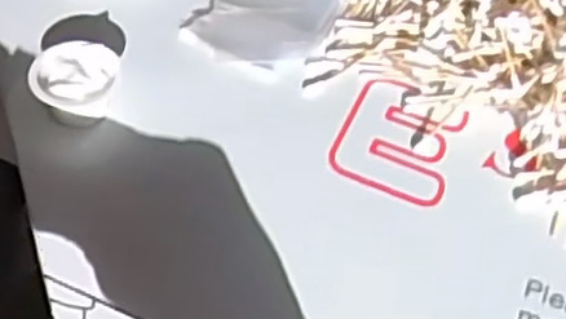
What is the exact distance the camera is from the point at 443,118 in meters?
0.540

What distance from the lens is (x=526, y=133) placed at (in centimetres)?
52.3

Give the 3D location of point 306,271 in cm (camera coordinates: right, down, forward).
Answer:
(1.3, 6.0, 47.1)

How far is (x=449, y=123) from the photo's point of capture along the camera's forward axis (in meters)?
0.540

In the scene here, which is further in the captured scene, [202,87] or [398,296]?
[202,87]

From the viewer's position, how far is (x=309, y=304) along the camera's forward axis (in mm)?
458

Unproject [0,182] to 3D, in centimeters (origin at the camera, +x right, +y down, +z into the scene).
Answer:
(-16.6, 1.4, 49.5)

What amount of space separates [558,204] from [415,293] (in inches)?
4.25

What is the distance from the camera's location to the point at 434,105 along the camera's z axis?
545 millimetres

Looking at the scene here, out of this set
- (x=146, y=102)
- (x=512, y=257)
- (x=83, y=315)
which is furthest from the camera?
(x=146, y=102)

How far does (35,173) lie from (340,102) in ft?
0.638

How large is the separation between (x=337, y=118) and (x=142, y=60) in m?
0.134

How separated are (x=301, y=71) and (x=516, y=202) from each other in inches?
6.13

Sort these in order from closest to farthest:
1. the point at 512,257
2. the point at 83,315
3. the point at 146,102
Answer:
the point at 83,315
the point at 512,257
the point at 146,102

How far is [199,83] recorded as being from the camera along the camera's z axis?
544 mm

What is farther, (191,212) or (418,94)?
(418,94)

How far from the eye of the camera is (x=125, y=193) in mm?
493

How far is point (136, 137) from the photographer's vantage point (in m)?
0.514

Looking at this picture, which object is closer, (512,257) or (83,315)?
(83,315)

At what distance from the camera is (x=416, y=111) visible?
54.5cm

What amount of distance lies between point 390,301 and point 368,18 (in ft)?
0.717

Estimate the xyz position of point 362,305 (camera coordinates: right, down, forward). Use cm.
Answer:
(4.1, 7.6, 46.0)

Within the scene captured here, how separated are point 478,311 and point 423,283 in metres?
0.031
